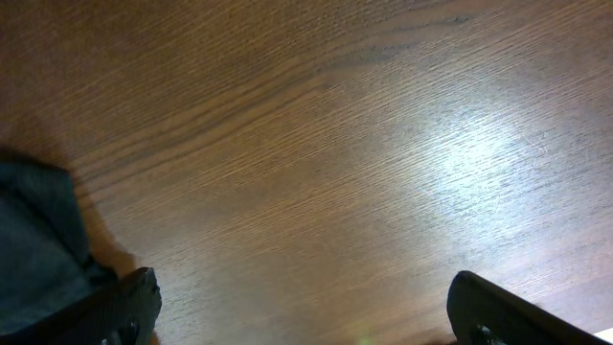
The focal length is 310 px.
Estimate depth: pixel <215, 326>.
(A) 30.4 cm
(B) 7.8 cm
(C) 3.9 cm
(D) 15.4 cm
(A) 30.4 cm
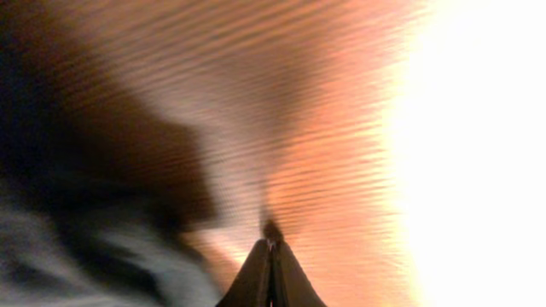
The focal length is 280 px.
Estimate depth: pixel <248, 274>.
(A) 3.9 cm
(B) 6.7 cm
(B) 6.7 cm
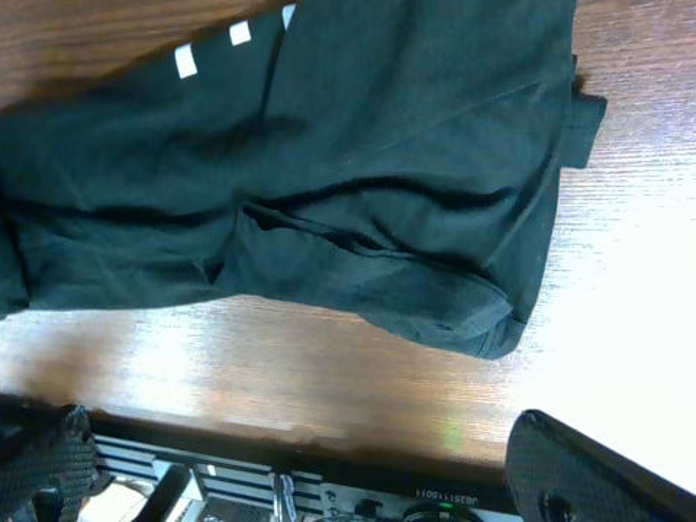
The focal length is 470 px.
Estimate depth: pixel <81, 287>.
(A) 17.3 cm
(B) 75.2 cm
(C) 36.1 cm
(C) 36.1 cm
